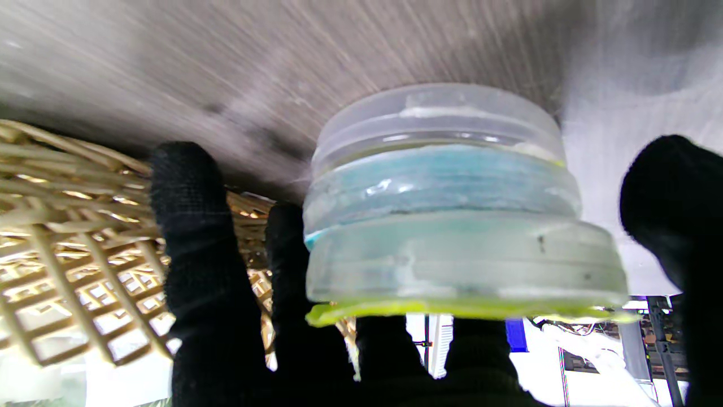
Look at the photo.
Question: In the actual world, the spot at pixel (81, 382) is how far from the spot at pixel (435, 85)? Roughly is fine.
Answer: The straight-line distance between the spot at pixel (81, 382) and the spot at pixel (435, 85) is 58 cm.

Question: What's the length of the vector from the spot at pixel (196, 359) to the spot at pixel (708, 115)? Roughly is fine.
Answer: From the spot at pixel (196, 359) to the spot at pixel (708, 115) it is 16 cm.

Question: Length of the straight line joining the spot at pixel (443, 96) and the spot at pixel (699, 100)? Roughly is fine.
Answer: distance from the spot at pixel (443, 96) to the spot at pixel (699, 100) is roughly 7 cm

